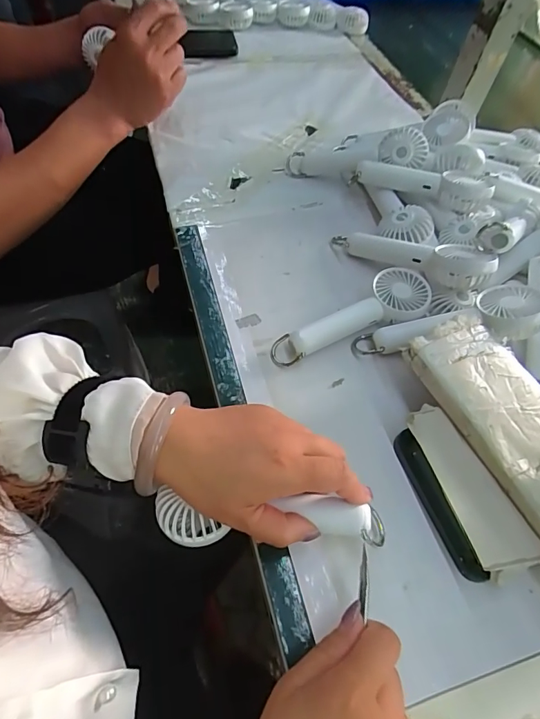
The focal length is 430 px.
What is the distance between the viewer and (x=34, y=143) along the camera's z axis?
1.613 feet

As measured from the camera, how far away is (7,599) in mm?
185

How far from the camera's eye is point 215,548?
47.7 centimetres

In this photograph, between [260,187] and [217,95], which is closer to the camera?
[260,187]

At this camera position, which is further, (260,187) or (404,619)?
(260,187)

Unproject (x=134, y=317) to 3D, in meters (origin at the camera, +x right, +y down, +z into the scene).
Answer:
(-0.418, -0.131, 1.322)

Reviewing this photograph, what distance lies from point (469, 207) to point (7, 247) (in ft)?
1.718

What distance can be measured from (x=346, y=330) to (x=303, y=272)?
96 millimetres

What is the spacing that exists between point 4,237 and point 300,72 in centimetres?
53.1

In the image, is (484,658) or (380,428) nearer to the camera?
(484,658)

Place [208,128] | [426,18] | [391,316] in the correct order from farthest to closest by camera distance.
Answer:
1. [426,18]
2. [208,128]
3. [391,316]

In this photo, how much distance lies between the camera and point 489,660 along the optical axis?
0.909ft

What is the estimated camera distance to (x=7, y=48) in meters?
0.655

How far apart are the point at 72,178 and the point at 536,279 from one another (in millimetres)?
517

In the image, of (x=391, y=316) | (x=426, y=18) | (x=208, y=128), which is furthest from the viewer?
(x=426, y=18)

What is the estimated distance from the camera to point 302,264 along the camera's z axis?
464mm

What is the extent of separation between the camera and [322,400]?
14.73 inches

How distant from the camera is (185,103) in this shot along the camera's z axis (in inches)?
24.04

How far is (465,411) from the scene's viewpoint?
12.60 inches

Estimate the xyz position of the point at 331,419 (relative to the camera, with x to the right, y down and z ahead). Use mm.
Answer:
(53, 52, 367)

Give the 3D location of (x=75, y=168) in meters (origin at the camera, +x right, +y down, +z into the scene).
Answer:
(-0.227, -0.223, 0.500)

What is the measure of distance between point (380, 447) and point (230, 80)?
615 millimetres

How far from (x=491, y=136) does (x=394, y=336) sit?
408 millimetres
